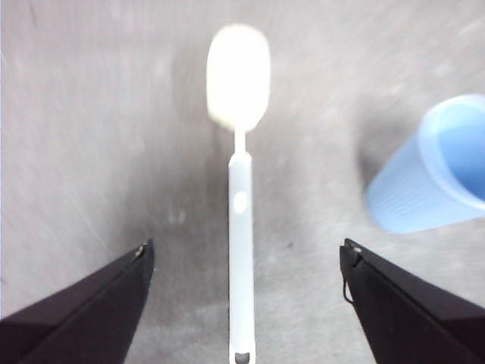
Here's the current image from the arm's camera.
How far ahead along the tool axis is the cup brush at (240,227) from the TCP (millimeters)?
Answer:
144 millimeters
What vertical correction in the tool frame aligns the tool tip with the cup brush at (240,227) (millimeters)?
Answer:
down 66 millimeters
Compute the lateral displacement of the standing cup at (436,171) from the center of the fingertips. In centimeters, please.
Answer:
right 11.7 centimeters
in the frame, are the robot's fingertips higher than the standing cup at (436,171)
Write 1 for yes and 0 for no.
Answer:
0
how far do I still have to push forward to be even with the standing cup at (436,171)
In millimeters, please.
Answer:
90 millimeters
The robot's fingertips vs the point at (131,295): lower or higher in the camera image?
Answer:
higher
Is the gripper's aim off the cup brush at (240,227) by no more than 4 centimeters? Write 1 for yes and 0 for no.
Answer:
0
